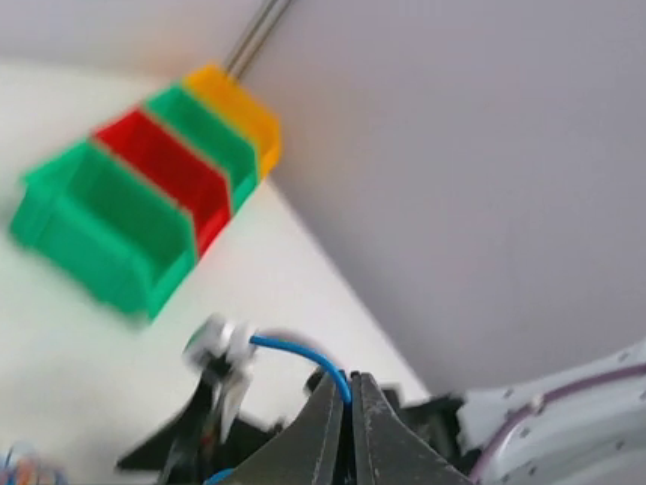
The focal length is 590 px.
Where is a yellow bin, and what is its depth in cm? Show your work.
Position in the image: (216, 88)
Opposite edges: (202, 69), (278, 158)
Apparent size = √((278 − 202)² + (158 − 69)²) = 117 px
True size ≈ 17.7 cm
Depth = focal length × true size / apparent size = 590 × 17.7 / 117 = 89.3 cm
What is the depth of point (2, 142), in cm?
65.9
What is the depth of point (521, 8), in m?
0.786
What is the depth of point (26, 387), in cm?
51.8
